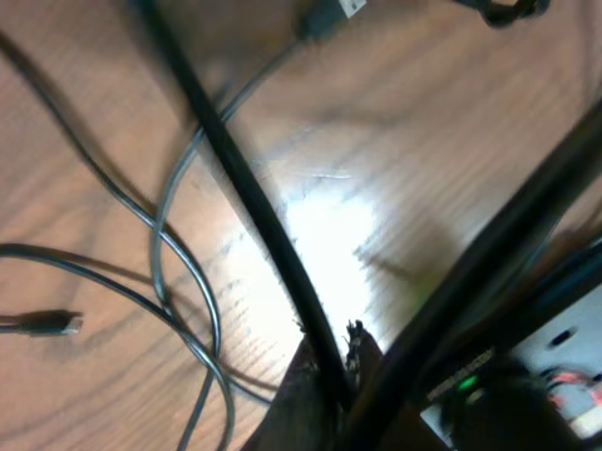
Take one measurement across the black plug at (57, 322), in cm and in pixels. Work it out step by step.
Real size ≈ 3.4 cm
Opposite edges: (18, 322), (82, 322)
Size in pixels = 82 - 18 = 64 px
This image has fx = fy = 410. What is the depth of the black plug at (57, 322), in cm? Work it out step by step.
Depth = focal length · real size / size in pixels = 410 · 3.4 / 64 = 21.8 cm
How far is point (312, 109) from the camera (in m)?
0.193
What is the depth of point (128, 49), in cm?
17.9
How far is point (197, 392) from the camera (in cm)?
24.4
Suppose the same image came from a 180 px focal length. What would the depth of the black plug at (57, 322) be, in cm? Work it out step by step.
Depth = focal length · real size / size in pixels = 180 · 3.4 / 64 = 9.6 cm
